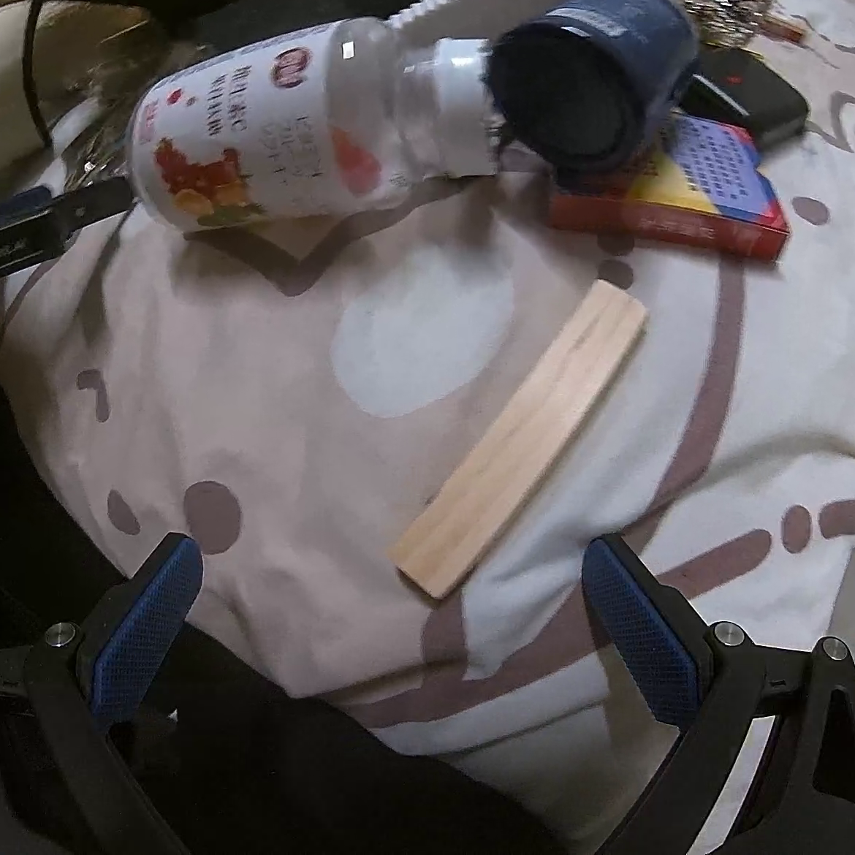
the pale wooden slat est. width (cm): 1.9
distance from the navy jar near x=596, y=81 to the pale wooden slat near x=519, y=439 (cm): 9.9
